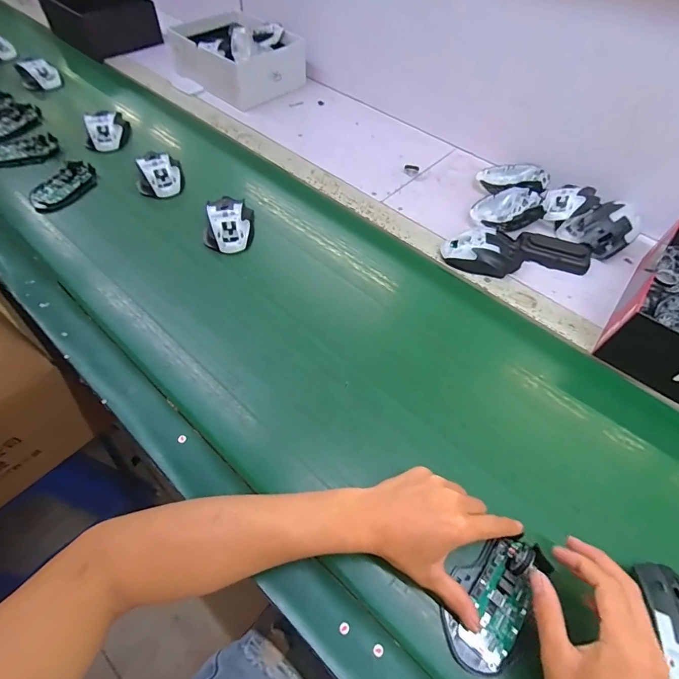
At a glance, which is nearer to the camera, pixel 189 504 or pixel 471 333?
pixel 189 504

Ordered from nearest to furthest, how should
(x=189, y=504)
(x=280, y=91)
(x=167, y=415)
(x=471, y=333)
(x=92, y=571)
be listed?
(x=92, y=571) → (x=189, y=504) → (x=167, y=415) → (x=471, y=333) → (x=280, y=91)

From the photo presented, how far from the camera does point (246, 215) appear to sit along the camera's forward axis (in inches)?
23.44

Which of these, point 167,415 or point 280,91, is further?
point 280,91

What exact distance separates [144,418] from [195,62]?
2.620 feet

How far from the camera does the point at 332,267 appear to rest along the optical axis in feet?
1.868

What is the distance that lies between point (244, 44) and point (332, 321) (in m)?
0.659

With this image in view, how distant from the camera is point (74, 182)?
0.643 m

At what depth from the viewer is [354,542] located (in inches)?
12.88

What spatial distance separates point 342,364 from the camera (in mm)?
478

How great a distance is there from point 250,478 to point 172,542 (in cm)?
12.2

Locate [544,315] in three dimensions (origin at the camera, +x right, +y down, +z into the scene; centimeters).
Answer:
(28.4, -3.3, 54.0)

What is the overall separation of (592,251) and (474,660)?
553 millimetres

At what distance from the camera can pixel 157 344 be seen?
1.581 feet

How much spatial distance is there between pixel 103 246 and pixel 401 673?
0.640 metres

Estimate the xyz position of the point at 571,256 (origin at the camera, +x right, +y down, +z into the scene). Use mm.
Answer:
(348, -124, 585)

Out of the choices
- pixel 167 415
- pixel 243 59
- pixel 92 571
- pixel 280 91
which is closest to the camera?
pixel 92 571

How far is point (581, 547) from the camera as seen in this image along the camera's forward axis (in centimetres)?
33.2

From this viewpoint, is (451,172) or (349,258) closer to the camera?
(349,258)

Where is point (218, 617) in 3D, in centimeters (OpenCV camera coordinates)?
(-29.2, 67.3, 94.3)

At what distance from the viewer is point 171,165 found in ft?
2.160

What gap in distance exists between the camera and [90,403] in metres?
0.658

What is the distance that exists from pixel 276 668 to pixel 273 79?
3.294 ft
